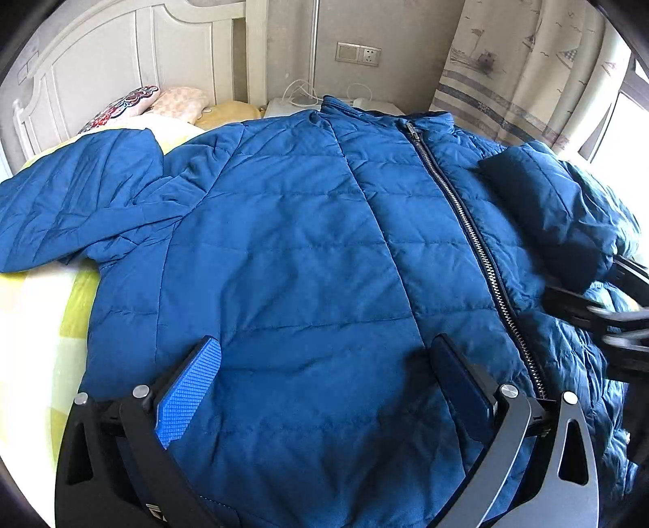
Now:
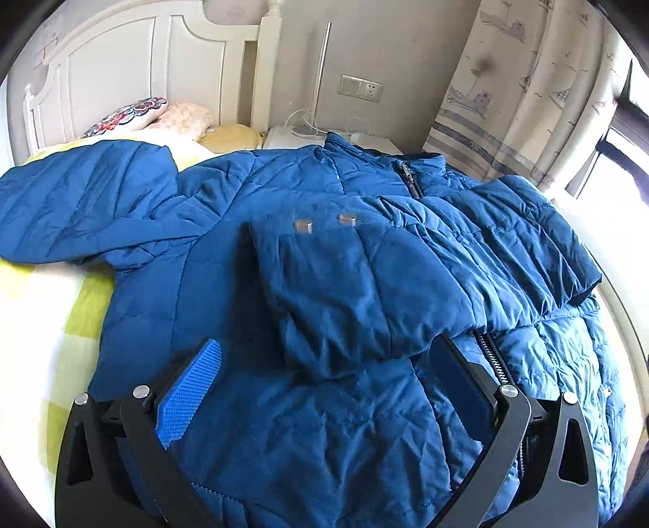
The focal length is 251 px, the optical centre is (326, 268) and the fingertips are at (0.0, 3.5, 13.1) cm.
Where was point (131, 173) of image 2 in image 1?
[111, 162]
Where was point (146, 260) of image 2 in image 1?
[128, 249]
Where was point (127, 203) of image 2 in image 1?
[108, 192]
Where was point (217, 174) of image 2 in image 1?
[204, 149]
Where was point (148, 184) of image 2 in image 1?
[128, 170]
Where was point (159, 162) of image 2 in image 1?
[140, 146]
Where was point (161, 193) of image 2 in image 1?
[144, 177]
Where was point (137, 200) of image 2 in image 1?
[117, 188]
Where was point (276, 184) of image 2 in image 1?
[267, 152]
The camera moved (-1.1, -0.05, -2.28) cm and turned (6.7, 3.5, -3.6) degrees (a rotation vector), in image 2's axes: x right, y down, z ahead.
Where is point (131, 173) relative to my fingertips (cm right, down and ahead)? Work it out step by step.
In image 1: (111, 162)
Lens distortion: too large to triangulate
Estimated depth ≈ 15.6 cm
Right of the camera ≈ -16.9 cm
Down from the camera ≈ -8.2 cm
From the fingertips = (right, down, depth) - fingertips = (-16.9, -8.2, 15.6) - (0.0, 3.5, 13.1) = (-16.9, -11.7, 2.5) cm
Between the fingers? no
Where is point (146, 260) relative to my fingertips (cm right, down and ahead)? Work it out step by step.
In image 1: (128, 249)
Lens distortion: too large to triangulate
Estimated depth ≈ 13.9 cm
Right of the camera ≈ -12.4 cm
Down from the camera ≈ -0.5 cm
From the fingertips = (right, down, depth) - fingertips = (-12.4, -0.5, 13.9) - (0.0, 3.5, 13.1) = (-12.4, -4.0, 0.8) cm
Between the fingers? no
